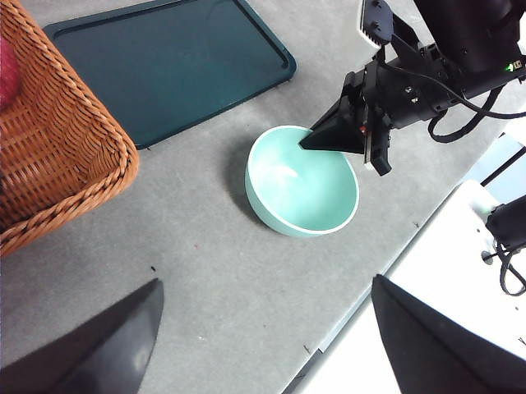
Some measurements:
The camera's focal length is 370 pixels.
Please estimate the fingertips' distance from the dark tray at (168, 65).
A: 0.211 m
B: 0.121 m
C: 0.644 m
D: 0.369 m
-> D: 0.369 m
How much more forward travel do the fingers need to be level with the brown woven wicker basket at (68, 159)?
A: 0.216 m
B: 0.110 m
-> A: 0.216 m
Relative to where the hand is now, is the brown woven wicker basket left or right?
A: left
B: right
-> A: left
